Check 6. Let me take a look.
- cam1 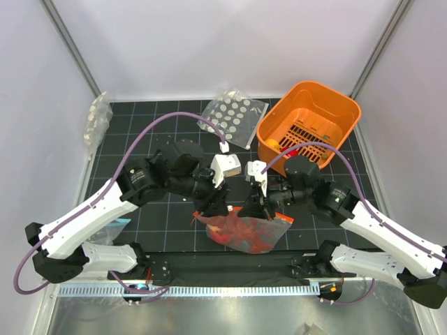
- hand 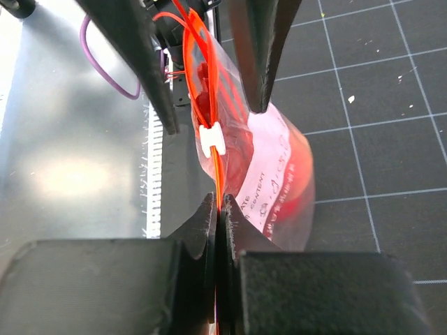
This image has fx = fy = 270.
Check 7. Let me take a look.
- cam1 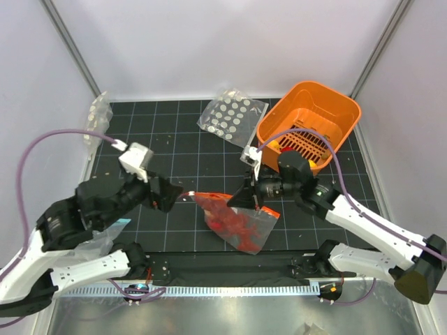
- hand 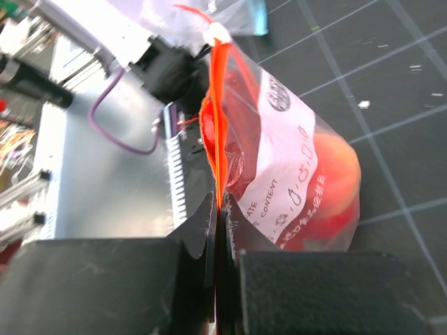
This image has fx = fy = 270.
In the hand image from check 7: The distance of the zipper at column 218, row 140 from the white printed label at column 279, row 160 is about 5.1 cm.
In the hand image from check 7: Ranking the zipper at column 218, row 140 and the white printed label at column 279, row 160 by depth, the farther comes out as the white printed label.
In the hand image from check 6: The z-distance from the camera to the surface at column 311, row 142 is 40.7 cm.
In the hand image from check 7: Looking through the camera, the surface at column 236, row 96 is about 15.3 cm away.
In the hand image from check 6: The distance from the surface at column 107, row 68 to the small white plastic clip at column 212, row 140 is 51.0 cm.
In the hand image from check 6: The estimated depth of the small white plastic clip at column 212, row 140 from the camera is 12.7 cm.
